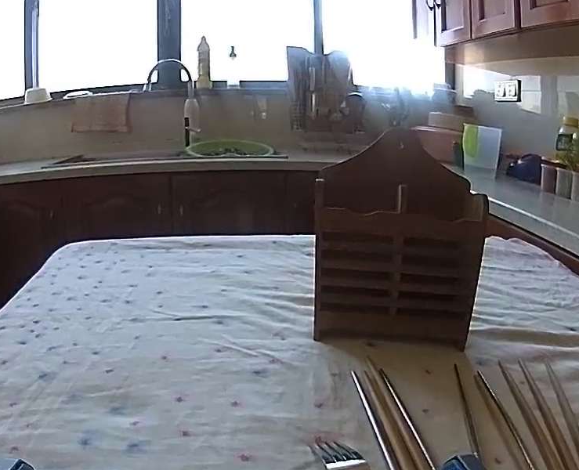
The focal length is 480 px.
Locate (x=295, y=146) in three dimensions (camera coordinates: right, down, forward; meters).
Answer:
(0.029, -0.363, 1.973)

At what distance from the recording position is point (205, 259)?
0.631 meters

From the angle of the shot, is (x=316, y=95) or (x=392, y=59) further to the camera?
(x=392, y=59)

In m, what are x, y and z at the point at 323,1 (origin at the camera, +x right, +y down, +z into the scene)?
(0.180, -1.105, 2.096)

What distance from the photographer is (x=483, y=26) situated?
1.415 m

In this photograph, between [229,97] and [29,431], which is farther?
[229,97]

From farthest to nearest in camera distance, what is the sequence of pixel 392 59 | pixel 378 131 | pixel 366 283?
pixel 392 59 > pixel 378 131 > pixel 366 283

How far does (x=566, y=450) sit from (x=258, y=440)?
0.207 metres

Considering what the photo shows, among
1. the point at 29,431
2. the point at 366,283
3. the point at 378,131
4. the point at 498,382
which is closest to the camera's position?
the point at 29,431

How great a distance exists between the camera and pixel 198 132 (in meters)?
1.834

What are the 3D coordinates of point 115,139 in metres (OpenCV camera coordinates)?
(-0.707, -0.415, 1.903)

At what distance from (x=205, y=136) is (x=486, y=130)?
3.561 ft

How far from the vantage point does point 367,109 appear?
6.136 feet

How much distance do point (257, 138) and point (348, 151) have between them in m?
0.381

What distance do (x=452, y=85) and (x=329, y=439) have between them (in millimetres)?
2254

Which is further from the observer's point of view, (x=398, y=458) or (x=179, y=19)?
(x=179, y=19)

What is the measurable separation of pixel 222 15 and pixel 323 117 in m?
0.735

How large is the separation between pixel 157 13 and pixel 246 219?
1.179 m

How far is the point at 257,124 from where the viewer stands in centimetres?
197.4

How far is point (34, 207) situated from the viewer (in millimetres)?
1406

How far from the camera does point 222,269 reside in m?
0.592

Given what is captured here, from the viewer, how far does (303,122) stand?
183.0cm

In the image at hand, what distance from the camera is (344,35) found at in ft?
7.033
